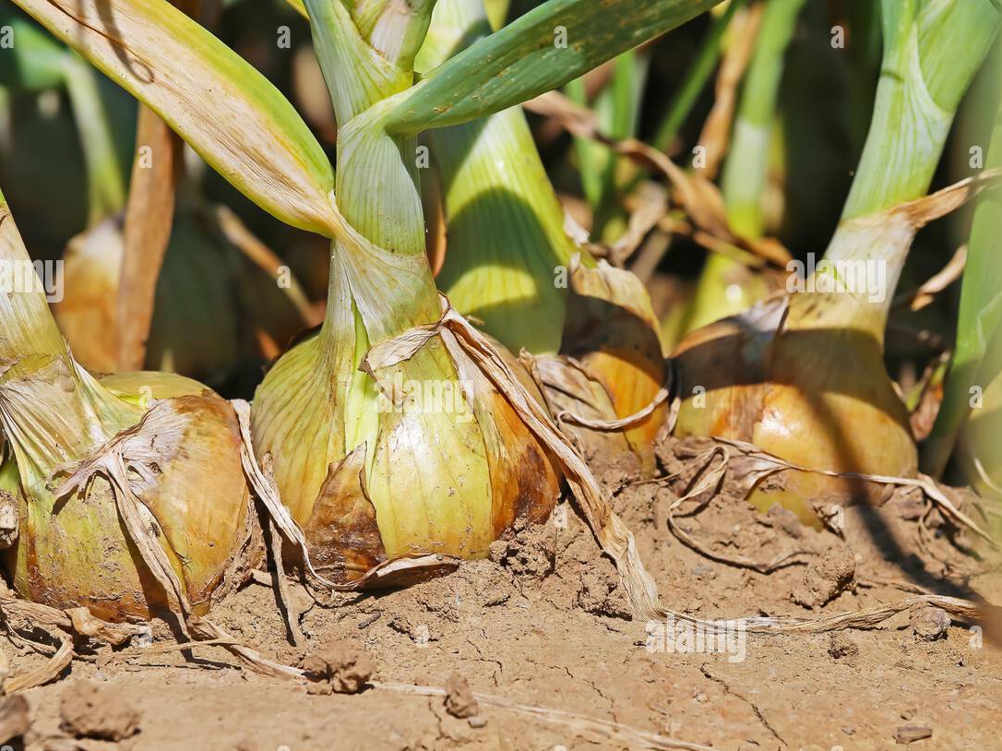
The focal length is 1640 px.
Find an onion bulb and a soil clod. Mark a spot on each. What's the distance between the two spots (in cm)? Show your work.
Onion bulb: at (392, 428), depth ≈ 45.0 cm
Soil clod: at (98, 713), depth ≈ 38.9 cm
Offset in the image plane ≈ 9.7 cm
Depth offset = 45.0 − 38.9 = 6.1 cm
Total distance = √(offset in the image plane² + depth offset²) = √(9.7² + 6.1²) = 11.5 cm
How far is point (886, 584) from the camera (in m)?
0.491
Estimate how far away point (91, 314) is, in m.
0.581
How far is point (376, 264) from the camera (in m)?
0.451
